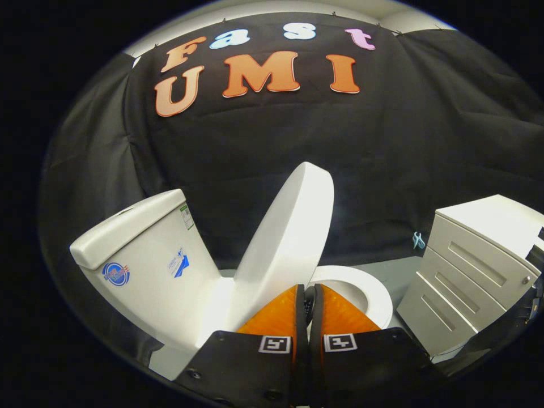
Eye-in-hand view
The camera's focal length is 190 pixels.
Question: Pixel (172, 204): less than 220 mm from camera? Yes or no?
Answer: No

Question: Which has the larger distance to the camera, pixel (415, 107) or pixel (433, 216)?
Answer: The more distant is pixel (433, 216).

Question: By how much does the camera's distance to the grey floor seen at (393, 275) exceed its distance to pixel (154, 256)?
Answer: Just about 589 mm.

Question: i need the depth for the black cloth wall seen at (393, 147)
Answer: Roughly 869 mm from the viewpoint.

